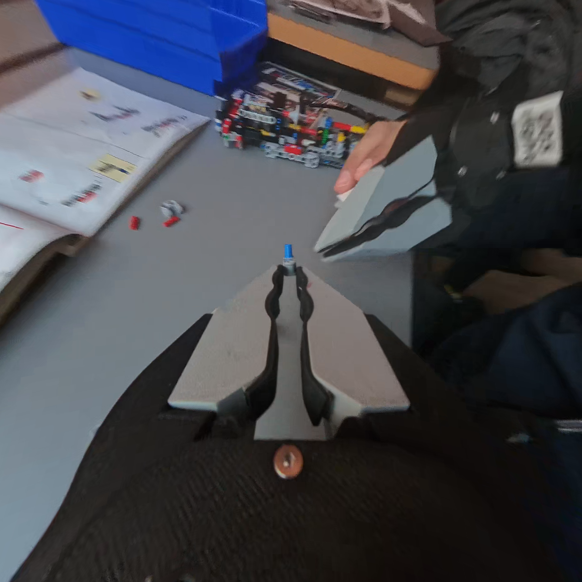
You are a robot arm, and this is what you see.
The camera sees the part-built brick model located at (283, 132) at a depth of 33.0cm.
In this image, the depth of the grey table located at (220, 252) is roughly 24.5cm.
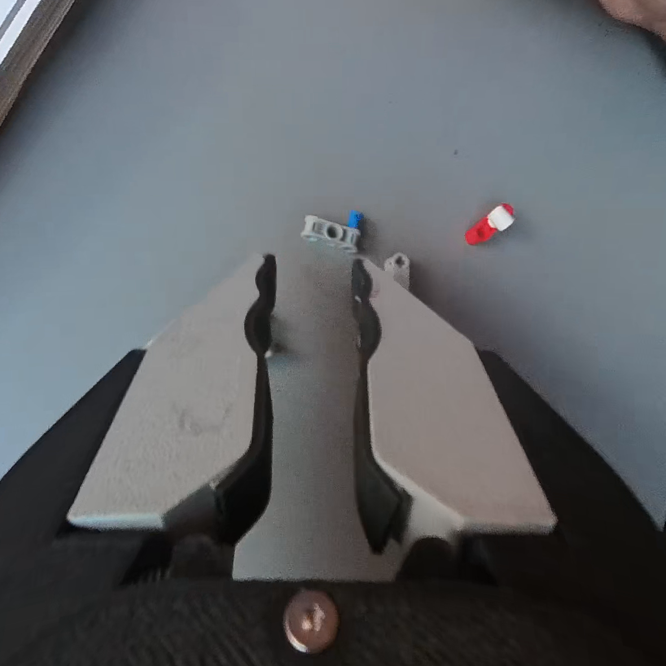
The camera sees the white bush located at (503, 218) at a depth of 18.9cm.
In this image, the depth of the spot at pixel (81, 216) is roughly 15.6cm.
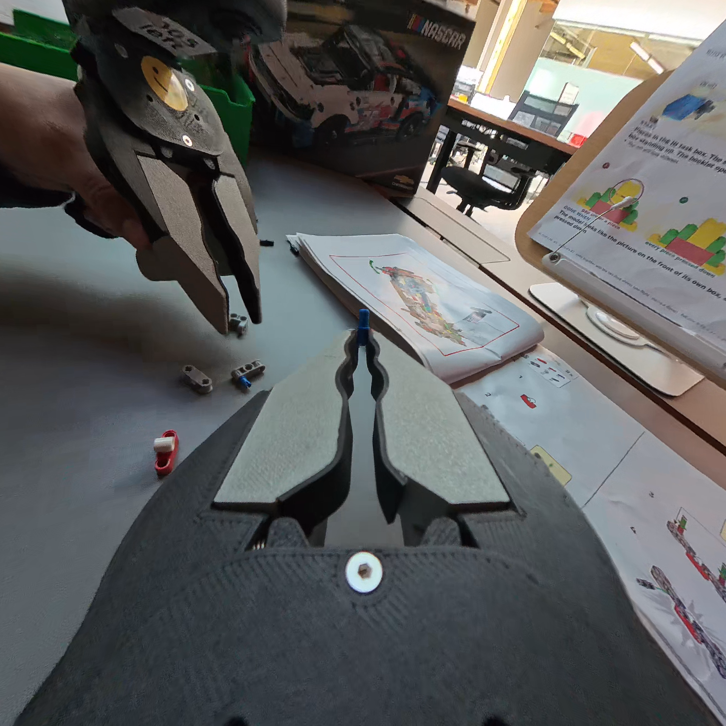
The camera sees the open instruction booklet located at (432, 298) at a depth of 35.0cm.
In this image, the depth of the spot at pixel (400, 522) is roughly 17.5cm.
